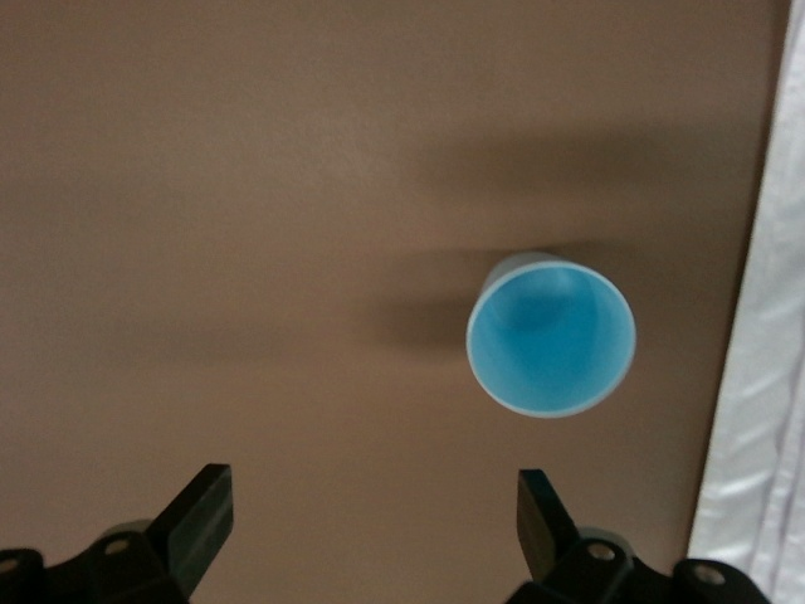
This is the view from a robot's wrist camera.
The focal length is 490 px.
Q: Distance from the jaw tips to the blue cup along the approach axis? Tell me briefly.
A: 13.0cm forward.
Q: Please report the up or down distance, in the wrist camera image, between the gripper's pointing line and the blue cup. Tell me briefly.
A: Approximately 3.2cm up.
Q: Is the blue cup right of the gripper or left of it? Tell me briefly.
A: I'd say right.
